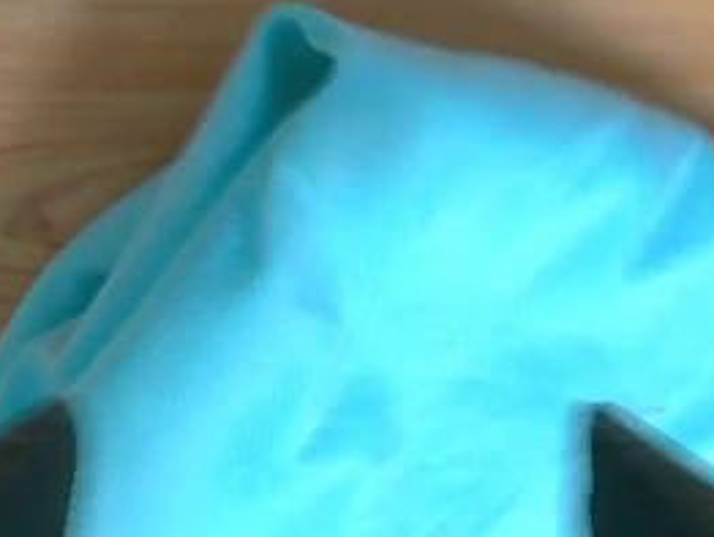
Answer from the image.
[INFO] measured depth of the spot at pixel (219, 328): 189 mm
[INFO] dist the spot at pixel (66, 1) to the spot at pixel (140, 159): 36 mm
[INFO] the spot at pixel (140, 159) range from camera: 204 mm
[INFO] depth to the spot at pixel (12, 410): 206 mm
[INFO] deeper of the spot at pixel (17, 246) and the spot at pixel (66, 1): The spot at pixel (17, 246)
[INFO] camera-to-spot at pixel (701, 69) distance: 239 mm
